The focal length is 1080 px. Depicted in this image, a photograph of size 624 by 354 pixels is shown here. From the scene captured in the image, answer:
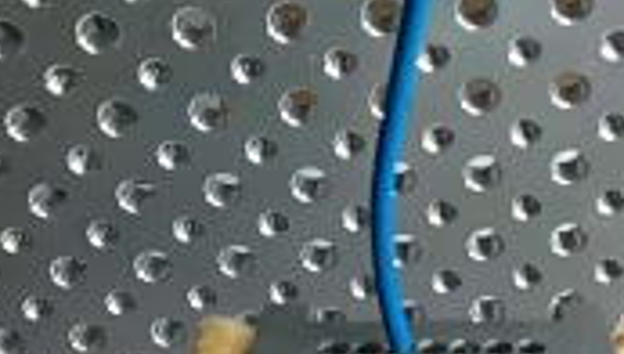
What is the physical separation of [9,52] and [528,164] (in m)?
0.115

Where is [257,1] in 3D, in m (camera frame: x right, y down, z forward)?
(-0.011, -0.036, 0.228)

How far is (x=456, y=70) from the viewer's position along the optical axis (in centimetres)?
23.3

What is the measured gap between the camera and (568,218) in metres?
0.251

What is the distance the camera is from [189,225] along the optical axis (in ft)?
0.863

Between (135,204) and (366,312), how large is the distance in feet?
0.202

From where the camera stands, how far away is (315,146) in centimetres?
24.6

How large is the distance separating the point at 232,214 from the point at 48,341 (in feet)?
0.198

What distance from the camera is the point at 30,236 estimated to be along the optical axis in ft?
0.864

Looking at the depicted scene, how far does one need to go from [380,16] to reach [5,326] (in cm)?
12.2

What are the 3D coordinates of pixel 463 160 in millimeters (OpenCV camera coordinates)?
(34, -4, 245)

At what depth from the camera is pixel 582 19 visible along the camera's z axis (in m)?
0.226

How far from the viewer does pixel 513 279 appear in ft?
0.860

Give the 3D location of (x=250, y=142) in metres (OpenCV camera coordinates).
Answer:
(-0.014, -0.008, 0.246)

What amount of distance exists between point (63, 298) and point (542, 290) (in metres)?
0.117

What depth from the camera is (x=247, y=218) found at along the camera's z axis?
0.842ft

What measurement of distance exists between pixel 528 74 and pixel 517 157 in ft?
0.069

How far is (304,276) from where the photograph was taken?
26.4cm
